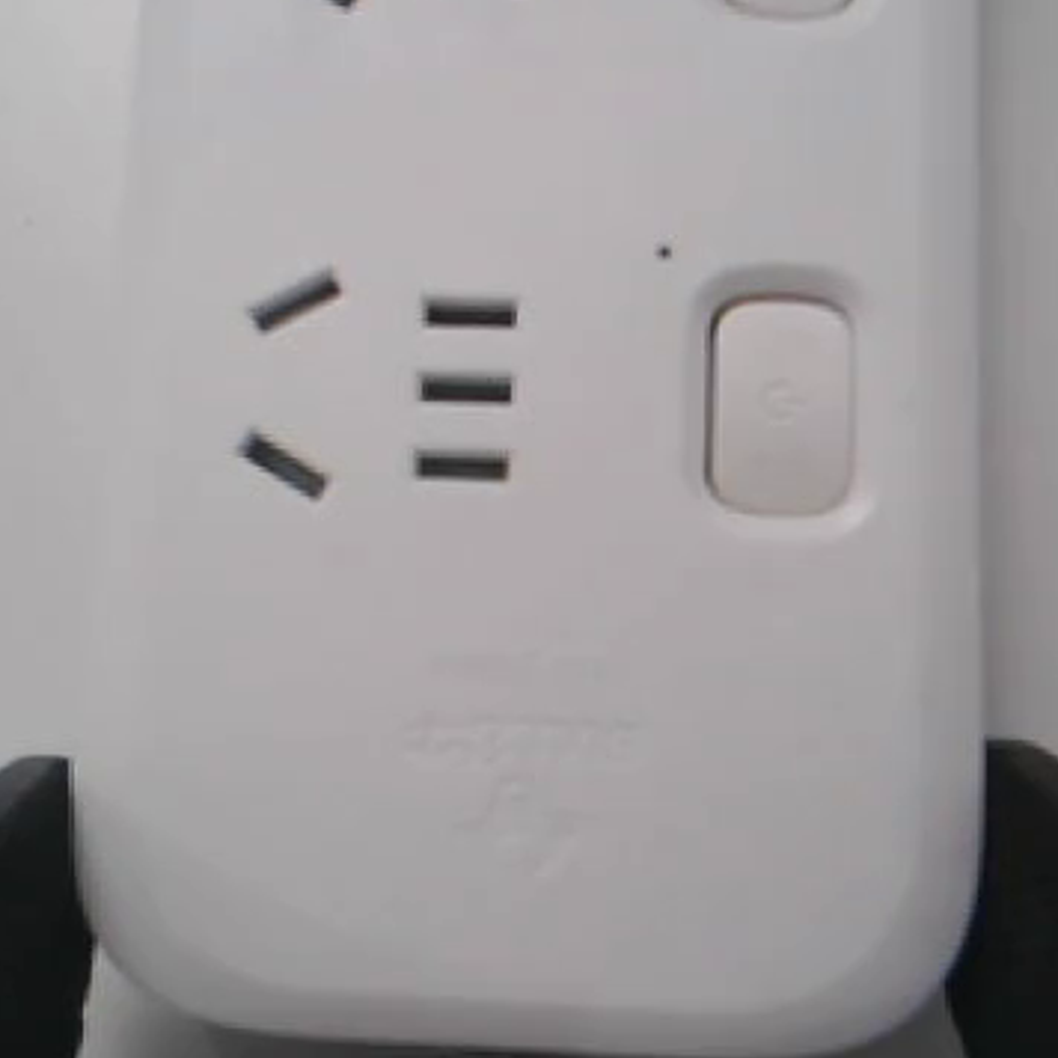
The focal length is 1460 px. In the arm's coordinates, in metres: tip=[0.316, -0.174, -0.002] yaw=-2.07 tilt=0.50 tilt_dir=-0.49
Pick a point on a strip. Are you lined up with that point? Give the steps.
Strip: at (545, 622)
Spot straight below the gripper: (526, 915)
Offset right in the picture ≈ 0.001 m
Offset up in the picture ≈ 0.022 m
Picture right, in the arm's axes = (cos(yaw), sin(yaw)) = (cos(-2.07), sin(-2.07)) = (-0.479, -0.878)
Picture up, in the arm's axes = (-sin(yaw), cos(yaw)) = (0.878, -0.479)
Move = offset right × picture right + offset up × picture up = 0.001 × (-0.479, -0.878) + 0.022 × (0.878, -0.479) = (0.019, -0.011) m
New position = tip + move = (0.316, -0.174) + (0.019, -0.011) = (0.335, -0.185) m
Length of the move = √(0.019² + (-0.011)²) = 0.022 m
Lined up (within 0.02 m)? 0.022 ≥ 0.02, so no
